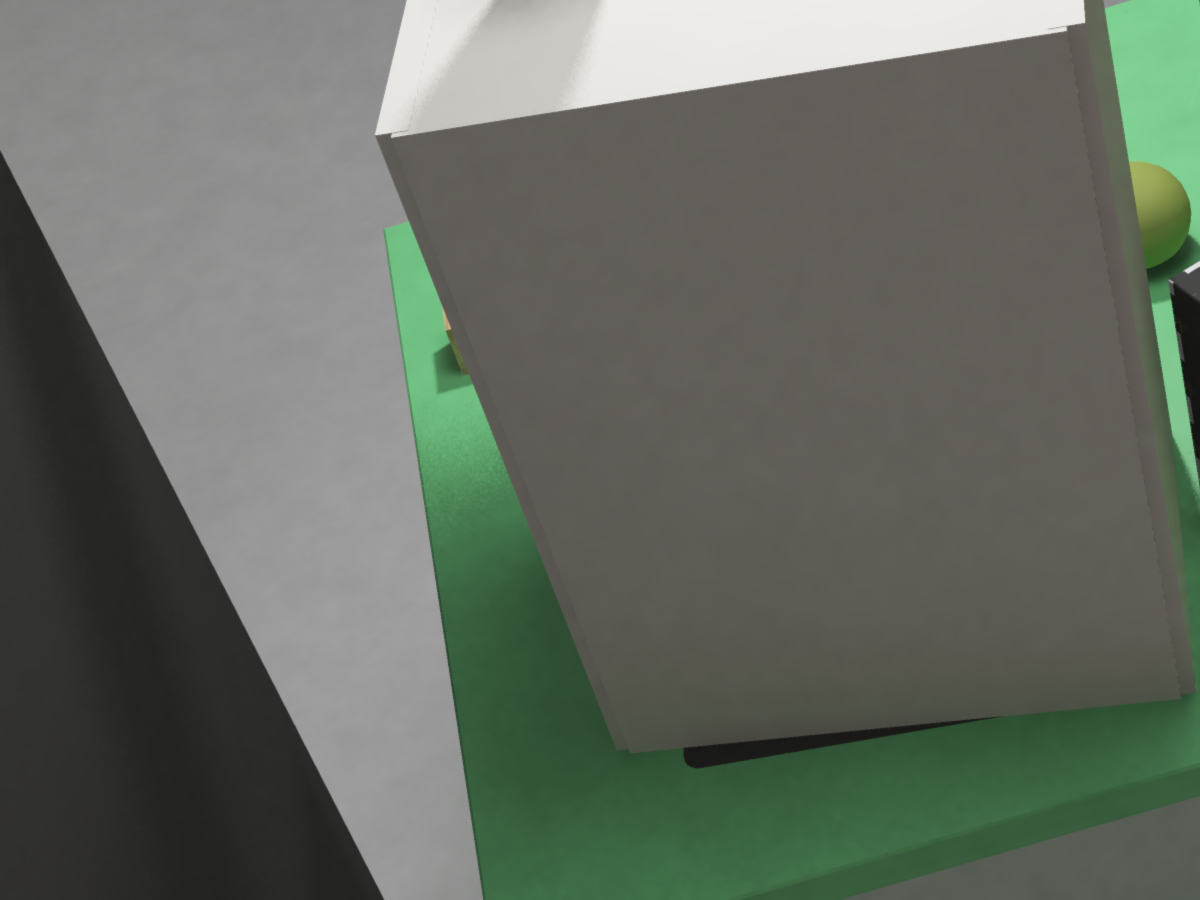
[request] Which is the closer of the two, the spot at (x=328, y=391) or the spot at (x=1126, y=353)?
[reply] spot at (x=1126, y=353)
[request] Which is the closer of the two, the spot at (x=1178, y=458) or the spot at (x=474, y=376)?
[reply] spot at (x=474, y=376)
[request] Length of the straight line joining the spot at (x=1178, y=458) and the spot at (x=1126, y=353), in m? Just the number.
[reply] 0.34
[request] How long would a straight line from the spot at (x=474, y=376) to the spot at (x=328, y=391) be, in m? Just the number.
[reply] 1.97
